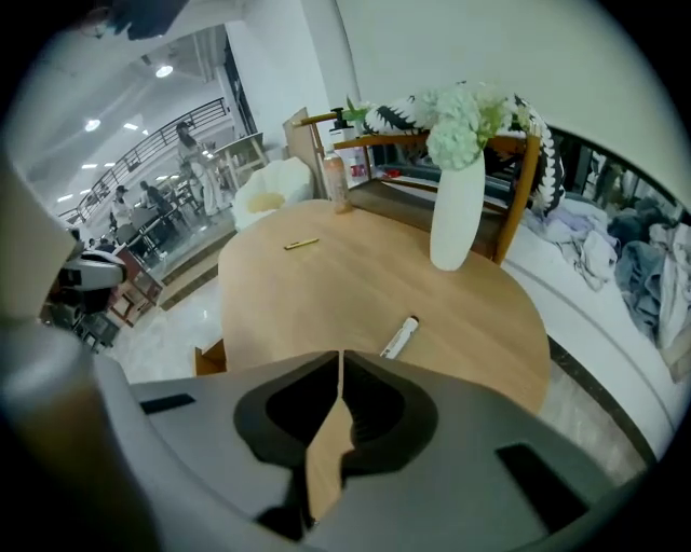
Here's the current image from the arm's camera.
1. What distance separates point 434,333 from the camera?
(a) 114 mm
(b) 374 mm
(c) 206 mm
(c) 206 mm
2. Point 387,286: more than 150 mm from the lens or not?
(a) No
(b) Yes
(b) Yes
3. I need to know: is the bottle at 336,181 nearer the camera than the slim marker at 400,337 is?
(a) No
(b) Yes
(a) No
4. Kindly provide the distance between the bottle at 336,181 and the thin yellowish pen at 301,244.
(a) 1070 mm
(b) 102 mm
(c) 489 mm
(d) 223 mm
(d) 223 mm
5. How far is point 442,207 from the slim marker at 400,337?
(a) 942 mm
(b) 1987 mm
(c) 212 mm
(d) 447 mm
(c) 212 mm
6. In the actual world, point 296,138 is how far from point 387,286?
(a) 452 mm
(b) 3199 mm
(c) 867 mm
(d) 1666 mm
(d) 1666 mm
